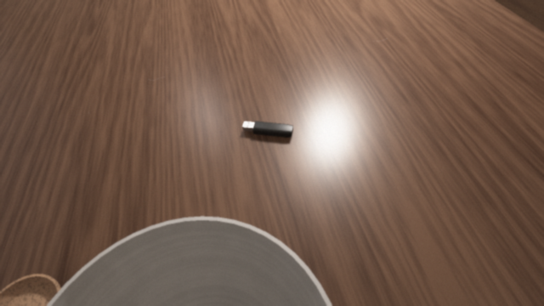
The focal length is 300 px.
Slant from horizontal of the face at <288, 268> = 74°
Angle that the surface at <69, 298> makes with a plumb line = 9°
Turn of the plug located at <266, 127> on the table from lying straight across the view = 11°
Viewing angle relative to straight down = 39°
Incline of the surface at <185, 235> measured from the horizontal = 74°
